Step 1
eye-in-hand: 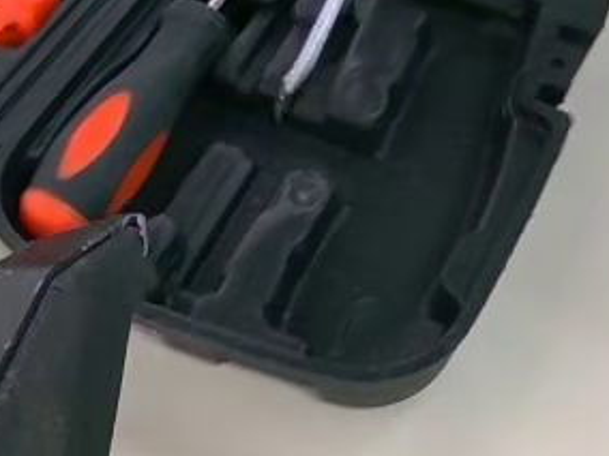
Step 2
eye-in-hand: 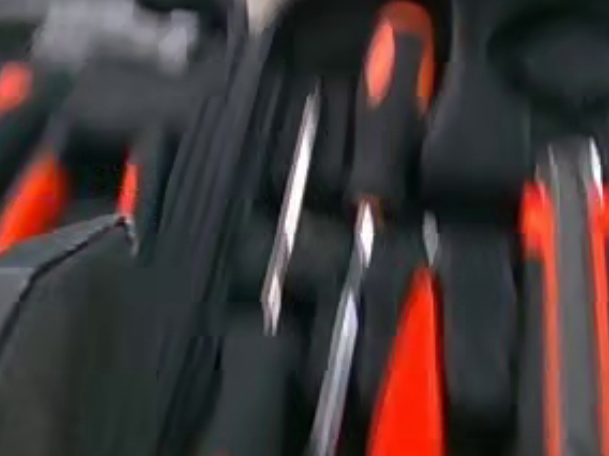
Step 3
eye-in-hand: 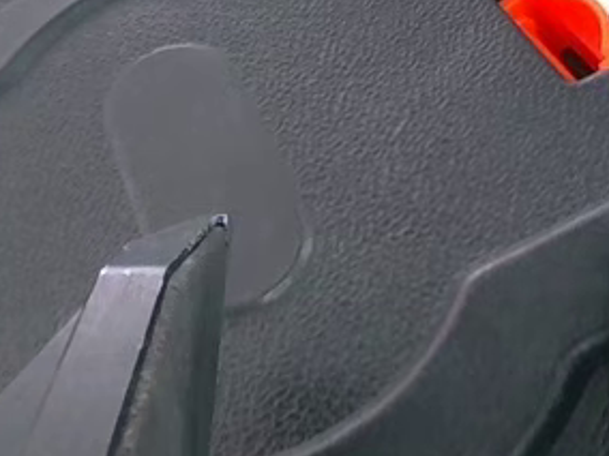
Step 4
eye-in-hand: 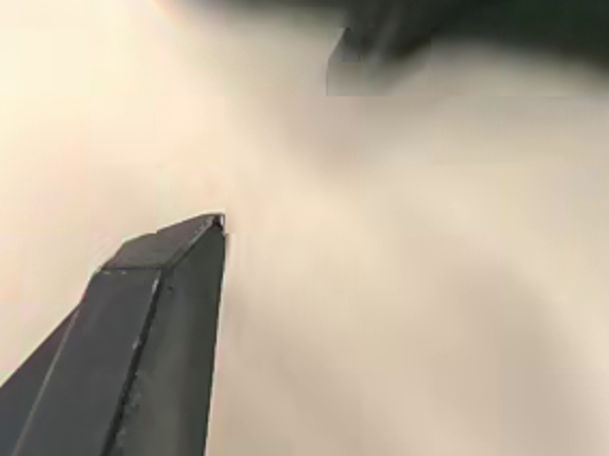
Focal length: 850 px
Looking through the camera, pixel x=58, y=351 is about 0.071 m away.
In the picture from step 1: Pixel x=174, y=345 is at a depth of 0.240 m.
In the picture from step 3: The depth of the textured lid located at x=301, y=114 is 0.146 m.
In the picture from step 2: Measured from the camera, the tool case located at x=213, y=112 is 0.277 m away.
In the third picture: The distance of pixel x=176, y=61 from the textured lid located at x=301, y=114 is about 0.032 m.
